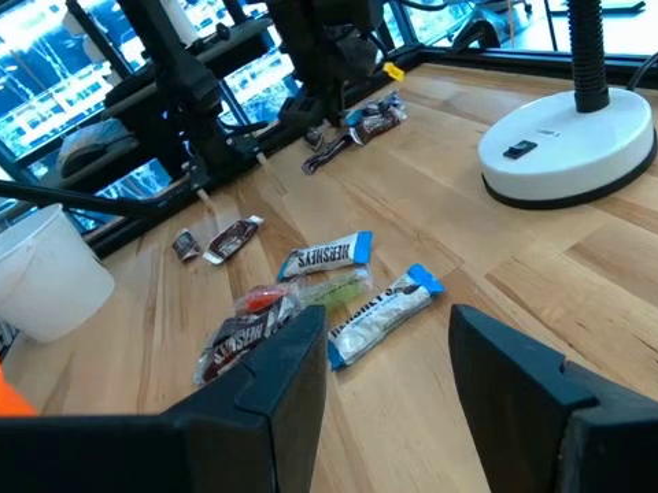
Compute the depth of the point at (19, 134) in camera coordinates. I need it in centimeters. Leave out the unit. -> 323.6
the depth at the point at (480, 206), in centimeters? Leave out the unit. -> 35.7
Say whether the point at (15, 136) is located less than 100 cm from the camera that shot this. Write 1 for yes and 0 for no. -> 0
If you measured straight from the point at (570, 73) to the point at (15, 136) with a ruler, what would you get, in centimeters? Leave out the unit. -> 375.6
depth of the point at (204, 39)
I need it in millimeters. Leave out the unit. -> 1202
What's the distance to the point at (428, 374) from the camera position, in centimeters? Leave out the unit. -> 25.6
